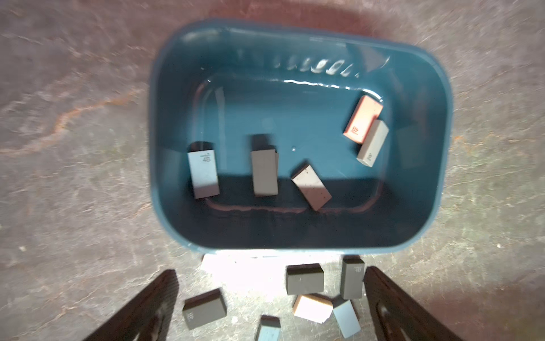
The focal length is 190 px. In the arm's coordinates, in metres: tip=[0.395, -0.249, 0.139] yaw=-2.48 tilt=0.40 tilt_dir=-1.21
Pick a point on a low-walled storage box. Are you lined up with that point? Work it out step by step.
Low-walled storage box: pixel (153, 118)
Spot straight below the gripper: (257, 207)
Offset right in the image ≈ -0.076 m
Offset up in the image ≈ 0.080 m
Image right, in the arm's axes = (cos(yaw), sin(yaw)) = (cos(-2.48), sin(-2.48)) = (-0.789, -0.614)
Image up, in the arm's axes = (-sin(yaw), cos(yaw)) = (0.614, -0.789)
Move = offset right · image right + offset up · image up = -0.076 · (-0.789, -0.614) + 0.080 · (0.614, -0.789) = (0.109, -0.016) m
Goal = tip + move = (0.395, -0.249) + (0.109, -0.016) = (0.504, -0.265) m
Distance to move = √(0.109² + (-0.016)²) = 0.110 m
Lined up (within 0.02 m)? 0.110 ≥ 0.02, so no
